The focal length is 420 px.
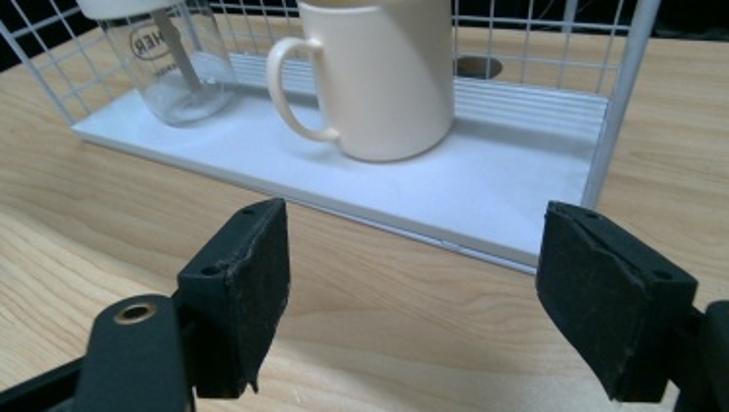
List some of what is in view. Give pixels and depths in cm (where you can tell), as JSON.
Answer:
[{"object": "wire post", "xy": [624, 90]}, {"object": "cream mug", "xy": [381, 65], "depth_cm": 21.4}, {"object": "clear glass jar", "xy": [168, 57]}]

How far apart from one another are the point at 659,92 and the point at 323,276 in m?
0.272

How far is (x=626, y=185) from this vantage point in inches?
9.32

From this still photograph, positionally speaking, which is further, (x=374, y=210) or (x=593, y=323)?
(x=374, y=210)

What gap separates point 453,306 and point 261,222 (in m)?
0.136

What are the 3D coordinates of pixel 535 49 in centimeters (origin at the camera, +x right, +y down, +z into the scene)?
(15.1, -13.8, 36.9)

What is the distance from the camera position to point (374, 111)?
232 millimetres

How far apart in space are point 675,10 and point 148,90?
1895mm

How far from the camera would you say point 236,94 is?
34.6 centimetres

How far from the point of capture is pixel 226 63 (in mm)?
324

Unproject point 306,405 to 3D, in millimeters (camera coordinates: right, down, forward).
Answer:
(-24, 84, 176)

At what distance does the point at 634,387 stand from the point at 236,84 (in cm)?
33.6

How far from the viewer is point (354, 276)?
221 millimetres

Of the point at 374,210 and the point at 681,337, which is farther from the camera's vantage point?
the point at 374,210

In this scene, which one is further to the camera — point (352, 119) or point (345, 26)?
point (352, 119)

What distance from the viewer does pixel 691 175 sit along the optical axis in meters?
0.233

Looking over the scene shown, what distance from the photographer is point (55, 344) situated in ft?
0.722

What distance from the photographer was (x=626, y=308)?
0.228 ft
